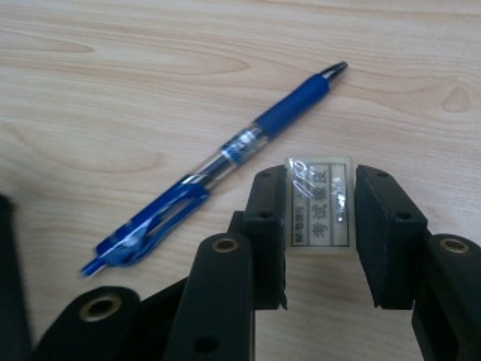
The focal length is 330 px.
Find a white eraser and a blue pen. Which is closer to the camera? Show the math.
White eraser: at (320, 203), depth ≈ 10.7 cm
Blue pen: at (125, 247), depth ≈ 13.3 cm
Comparison: 10.7 < 13.3
Closer to the camera: white eraser
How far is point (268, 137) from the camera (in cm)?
14.9
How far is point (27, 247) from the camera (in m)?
0.15
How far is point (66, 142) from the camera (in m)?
0.17
